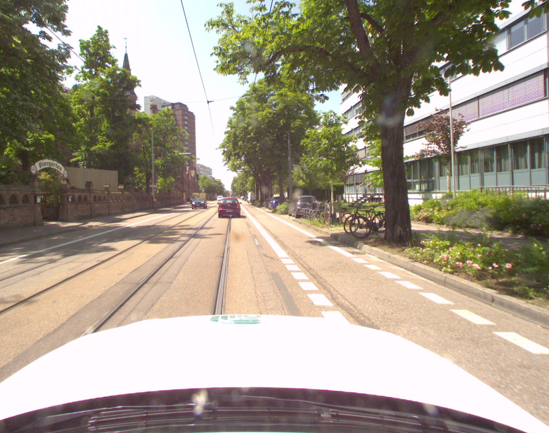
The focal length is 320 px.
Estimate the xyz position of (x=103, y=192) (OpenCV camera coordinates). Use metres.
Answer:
(-14.95, -1.98, 25.54)

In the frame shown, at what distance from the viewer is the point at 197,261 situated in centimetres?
742

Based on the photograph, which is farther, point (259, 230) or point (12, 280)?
point (259, 230)

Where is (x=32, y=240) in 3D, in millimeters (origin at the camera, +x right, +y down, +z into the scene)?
(-10426, 1042, 12341)

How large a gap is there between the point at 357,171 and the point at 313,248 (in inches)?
1237

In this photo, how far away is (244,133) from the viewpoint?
28.3 metres

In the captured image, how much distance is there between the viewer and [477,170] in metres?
21.6

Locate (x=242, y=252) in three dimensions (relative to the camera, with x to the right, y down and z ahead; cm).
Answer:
(-95, 97, 868)

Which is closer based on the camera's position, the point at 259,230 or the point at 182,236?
the point at 182,236

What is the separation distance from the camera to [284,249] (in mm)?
9312

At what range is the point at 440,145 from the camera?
18614 millimetres

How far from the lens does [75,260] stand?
304 inches

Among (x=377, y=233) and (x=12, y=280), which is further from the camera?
(x=377, y=233)

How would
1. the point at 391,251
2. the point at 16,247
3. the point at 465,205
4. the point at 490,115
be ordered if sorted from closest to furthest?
the point at 391,251 < the point at 16,247 < the point at 465,205 < the point at 490,115

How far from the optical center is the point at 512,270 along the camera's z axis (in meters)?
6.04

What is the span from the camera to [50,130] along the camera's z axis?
2368 cm

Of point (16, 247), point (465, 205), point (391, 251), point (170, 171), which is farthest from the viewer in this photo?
point (170, 171)

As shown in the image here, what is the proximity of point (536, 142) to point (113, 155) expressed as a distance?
115 ft

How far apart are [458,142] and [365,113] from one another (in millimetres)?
11036

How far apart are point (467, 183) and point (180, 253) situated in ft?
67.0

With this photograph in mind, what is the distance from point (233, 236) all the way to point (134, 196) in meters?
26.5

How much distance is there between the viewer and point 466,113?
21649 mm

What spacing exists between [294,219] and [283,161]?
9.72 meters
